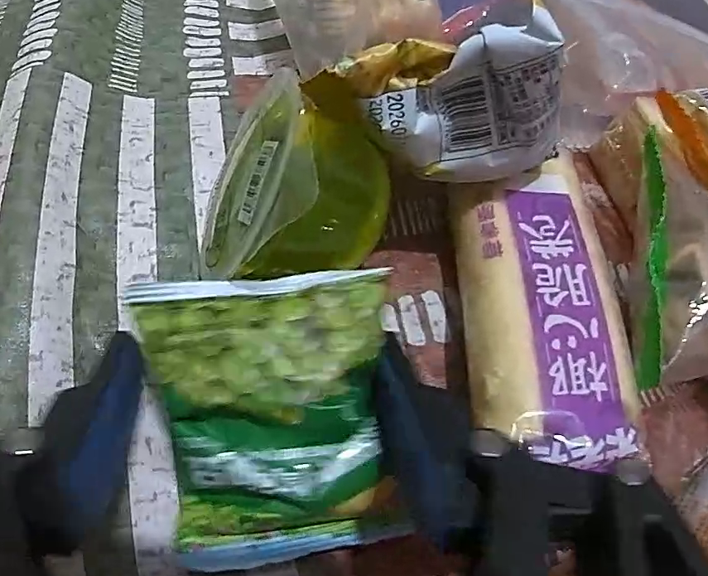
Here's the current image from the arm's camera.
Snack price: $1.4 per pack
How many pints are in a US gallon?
8 pints
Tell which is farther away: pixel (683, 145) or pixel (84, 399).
pixel (683, 145)
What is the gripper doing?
Picking up a snack packet
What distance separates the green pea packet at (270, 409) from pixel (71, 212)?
80 millimeters
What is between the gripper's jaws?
A green snack packet
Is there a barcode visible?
Yes, there is
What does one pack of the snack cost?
$1.4
